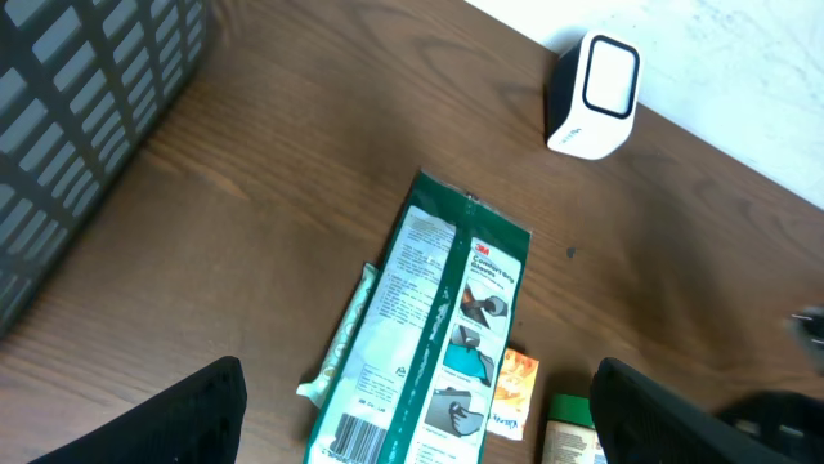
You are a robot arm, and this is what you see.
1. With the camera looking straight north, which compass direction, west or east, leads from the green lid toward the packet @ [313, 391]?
west
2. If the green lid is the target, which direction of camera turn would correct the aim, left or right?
right
